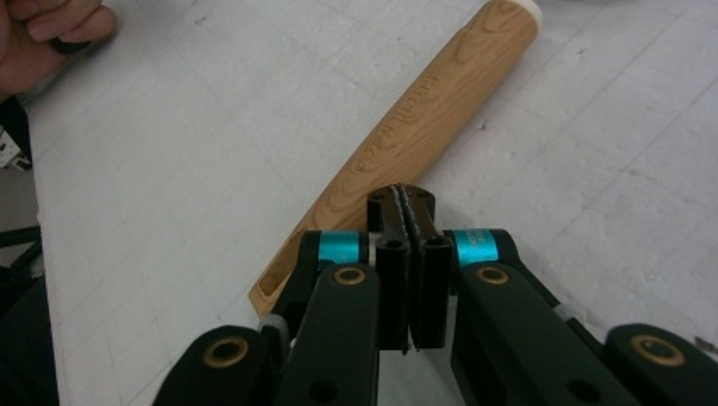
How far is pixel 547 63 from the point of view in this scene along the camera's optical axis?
0.381 feet

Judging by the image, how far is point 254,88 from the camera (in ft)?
0.578

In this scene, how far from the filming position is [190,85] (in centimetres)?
20.3

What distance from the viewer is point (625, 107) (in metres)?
0.100

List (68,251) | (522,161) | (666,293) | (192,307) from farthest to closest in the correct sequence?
(68,251), (192,307), (522,161), (666,293)

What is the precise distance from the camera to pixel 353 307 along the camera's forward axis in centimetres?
6.0

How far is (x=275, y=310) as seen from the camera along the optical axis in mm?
71

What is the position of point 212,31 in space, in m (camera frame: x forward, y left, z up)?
(0.220, 0.088, 0.103)

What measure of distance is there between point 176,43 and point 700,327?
0.899 ft

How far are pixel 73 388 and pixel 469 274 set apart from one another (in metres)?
0.164

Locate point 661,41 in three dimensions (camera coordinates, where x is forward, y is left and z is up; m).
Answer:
(0.104, -0.086, 0.046)

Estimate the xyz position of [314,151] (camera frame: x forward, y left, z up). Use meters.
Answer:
(0.143, 0.017, 0.020)

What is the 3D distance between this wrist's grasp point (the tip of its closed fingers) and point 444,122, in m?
0.036

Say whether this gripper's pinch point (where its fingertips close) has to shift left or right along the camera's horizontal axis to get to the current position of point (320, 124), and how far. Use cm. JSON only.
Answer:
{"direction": "left", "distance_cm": 2.4}

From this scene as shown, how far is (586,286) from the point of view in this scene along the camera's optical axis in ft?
0.284

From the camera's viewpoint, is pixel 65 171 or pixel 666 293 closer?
pixel 666 293

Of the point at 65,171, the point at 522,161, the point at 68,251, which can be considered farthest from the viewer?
the point at 65,171

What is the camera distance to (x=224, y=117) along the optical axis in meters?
0.177

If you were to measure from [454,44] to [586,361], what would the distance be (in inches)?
3.90

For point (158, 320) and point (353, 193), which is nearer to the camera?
point (353, 193)

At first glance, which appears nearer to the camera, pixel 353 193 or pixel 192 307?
pixel 353 193

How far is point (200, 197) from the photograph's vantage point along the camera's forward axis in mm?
159

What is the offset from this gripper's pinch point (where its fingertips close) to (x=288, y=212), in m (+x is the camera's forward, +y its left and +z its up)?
(0.023, 0.034, 0.003)

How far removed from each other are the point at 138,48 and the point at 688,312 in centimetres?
31.3

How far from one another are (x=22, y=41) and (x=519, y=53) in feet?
1.029

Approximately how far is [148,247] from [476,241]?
0.469 ft

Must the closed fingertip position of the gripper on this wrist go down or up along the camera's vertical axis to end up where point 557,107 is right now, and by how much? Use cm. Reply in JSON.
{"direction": "up", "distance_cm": 3.5}
